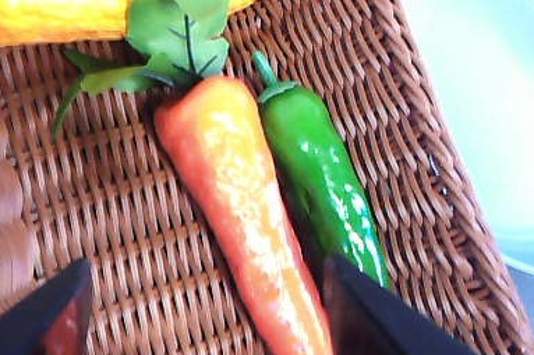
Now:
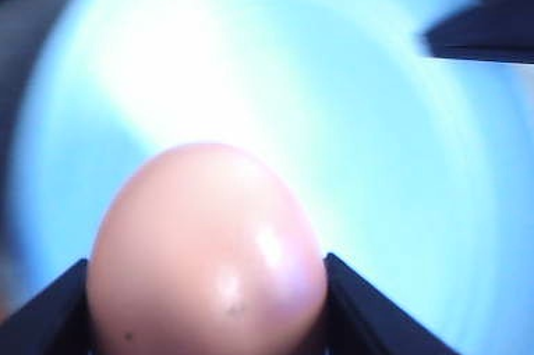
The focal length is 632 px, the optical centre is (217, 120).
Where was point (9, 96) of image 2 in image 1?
hidden
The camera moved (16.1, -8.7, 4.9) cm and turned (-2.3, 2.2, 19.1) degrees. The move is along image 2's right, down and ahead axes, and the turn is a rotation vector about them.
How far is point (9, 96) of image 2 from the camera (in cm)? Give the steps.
Match in image 1: hidden, so can't triangulate
Estimated depth ≈ 30.4 cm
